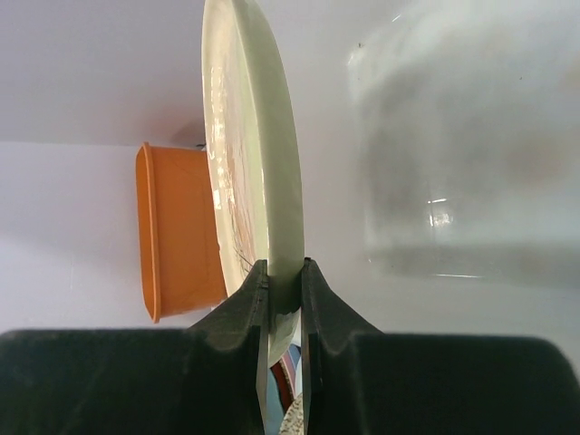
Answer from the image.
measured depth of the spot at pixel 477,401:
3.1 cm
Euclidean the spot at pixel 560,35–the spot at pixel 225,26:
19.8 cm
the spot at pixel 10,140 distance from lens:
82.9 cm
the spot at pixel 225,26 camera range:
19.3 cm
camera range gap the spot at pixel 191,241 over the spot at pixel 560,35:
51.5 cm
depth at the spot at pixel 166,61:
53.0 cm
